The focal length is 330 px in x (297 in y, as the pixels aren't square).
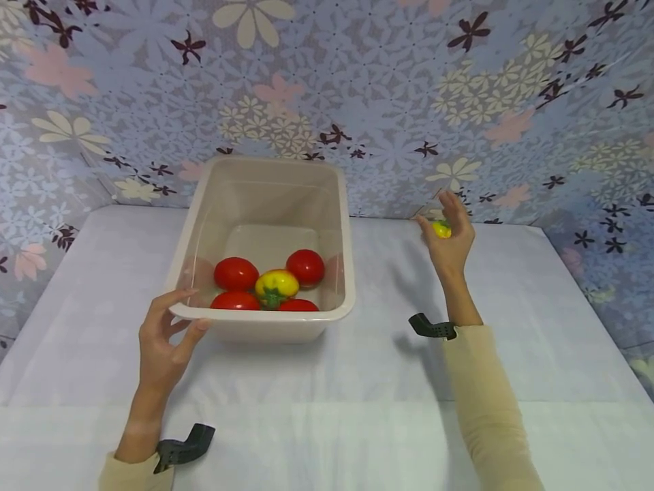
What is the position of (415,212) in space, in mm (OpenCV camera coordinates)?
(198, -81, 740)

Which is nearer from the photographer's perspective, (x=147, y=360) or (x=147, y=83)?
(x=147, y=360)

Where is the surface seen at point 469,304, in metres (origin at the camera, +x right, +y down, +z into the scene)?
(0.207, 0.096, 0.479)

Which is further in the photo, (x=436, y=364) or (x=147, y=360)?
(x=436, y=364)

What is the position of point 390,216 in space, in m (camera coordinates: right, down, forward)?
(0.144, -0.074, 0.747)

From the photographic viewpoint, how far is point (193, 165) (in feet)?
1.884

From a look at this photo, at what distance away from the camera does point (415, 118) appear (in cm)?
46.4

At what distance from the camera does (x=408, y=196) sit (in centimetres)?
66.4

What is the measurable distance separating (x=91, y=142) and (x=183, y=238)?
0.272m

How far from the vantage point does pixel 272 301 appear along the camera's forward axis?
1.740 ft

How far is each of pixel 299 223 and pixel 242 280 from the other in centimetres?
19.3

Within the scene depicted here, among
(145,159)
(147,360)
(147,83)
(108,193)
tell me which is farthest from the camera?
(108,193)

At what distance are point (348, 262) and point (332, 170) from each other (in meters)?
0.215

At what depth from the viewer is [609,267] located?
2.123 ft

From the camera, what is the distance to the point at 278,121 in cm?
48.7

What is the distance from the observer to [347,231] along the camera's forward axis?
47.7 cm

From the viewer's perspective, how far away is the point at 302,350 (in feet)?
1.746

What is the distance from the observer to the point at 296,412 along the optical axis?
0.476m

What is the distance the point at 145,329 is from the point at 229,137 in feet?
1.104

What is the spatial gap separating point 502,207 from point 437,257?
354 mm

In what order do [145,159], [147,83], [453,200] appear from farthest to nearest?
[145,159]
[453,200]
[147,83]

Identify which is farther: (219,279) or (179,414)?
(219,279)

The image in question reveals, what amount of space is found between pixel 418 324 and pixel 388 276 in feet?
0.564
